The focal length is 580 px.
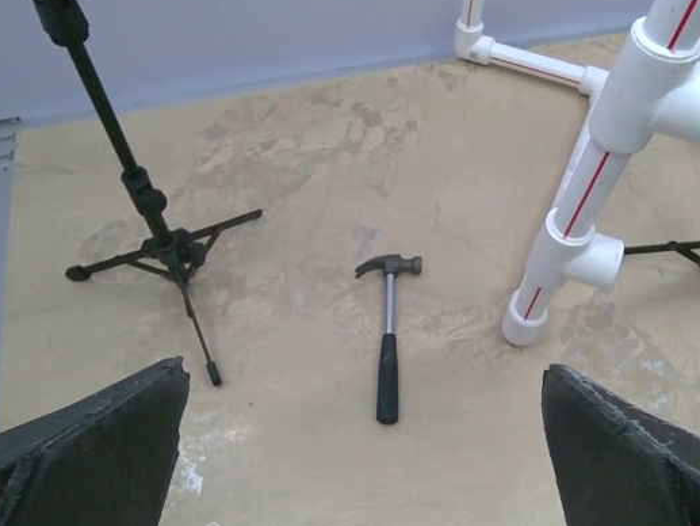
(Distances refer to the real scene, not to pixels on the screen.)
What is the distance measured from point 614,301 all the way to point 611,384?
0.09 m

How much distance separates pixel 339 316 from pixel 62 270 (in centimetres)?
27.6

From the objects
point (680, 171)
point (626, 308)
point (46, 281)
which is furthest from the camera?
point (680, 171)

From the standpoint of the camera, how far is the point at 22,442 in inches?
3.64

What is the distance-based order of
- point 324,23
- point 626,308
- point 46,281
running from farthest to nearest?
point 324,23 > point 46,281 > point 626,308

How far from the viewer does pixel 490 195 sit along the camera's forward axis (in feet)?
2.06

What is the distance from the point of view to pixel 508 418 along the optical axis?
0.49m

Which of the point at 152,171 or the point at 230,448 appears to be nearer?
the point at 230,448

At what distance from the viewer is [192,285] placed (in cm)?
57.5

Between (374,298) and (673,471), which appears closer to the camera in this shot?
(673,471)

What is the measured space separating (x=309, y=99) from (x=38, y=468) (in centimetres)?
67.2

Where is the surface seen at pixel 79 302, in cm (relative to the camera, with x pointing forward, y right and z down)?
(56.7, -25.4, 3.8)

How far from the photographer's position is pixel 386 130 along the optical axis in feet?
2.25

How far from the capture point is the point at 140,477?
4.74 inches

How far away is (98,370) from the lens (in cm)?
52.9

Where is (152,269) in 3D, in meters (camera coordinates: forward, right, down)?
(0.566, -0.185, 0.006)

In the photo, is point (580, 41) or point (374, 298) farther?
point (580, 41)

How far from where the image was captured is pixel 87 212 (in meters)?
0.63

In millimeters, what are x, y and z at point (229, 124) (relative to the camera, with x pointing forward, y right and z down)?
(700, -140, -162)

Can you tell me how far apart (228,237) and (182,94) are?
0.766ft

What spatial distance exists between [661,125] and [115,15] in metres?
0.59

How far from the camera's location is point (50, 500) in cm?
9.0

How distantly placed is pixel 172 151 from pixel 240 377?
0.967 ft
